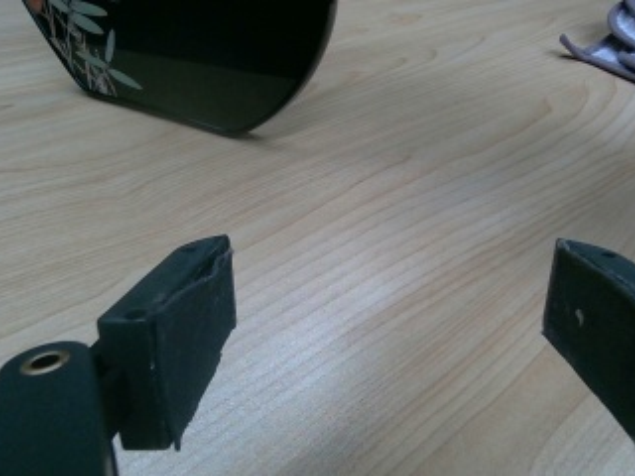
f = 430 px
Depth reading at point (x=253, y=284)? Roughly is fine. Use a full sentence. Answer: The camera's distance to point (x=253, y=284) comes out to 17 centimetres.
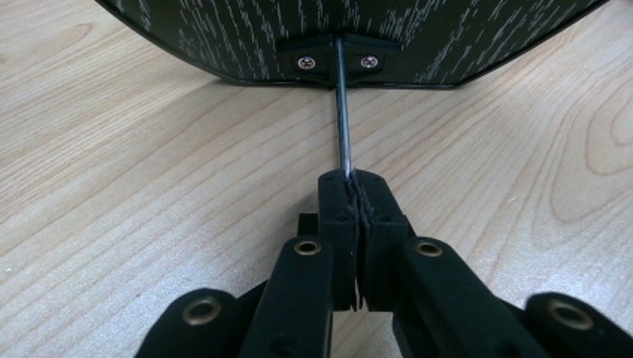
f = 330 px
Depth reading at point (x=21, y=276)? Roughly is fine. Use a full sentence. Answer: The camera's distance to point (x=21, y=276) comes out to 10 centimetres.
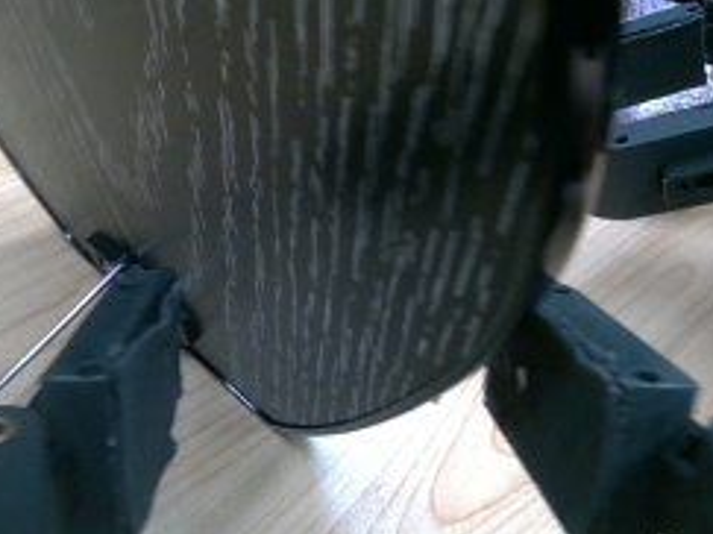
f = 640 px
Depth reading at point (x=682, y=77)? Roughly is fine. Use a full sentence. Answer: The camera's distance to point (x=682, y=77) comes out to 20 centimetres.
